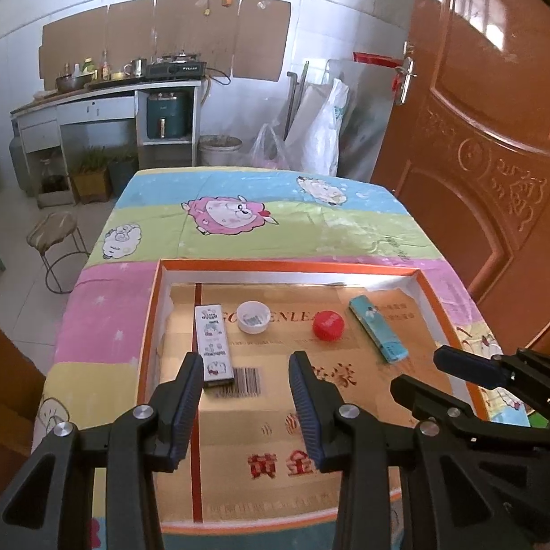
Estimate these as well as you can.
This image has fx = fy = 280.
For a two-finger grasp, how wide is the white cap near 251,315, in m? About 0.030m across.
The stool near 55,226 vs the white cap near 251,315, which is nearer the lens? Going with the white cap.
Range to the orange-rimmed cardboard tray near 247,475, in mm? It's 162mm away.
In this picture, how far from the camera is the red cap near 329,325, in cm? It's roughly 24.1cm from the lens.
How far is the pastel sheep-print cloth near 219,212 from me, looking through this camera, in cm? The depth is 38.3cm.
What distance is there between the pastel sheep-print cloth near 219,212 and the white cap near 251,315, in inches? About 7.7in.
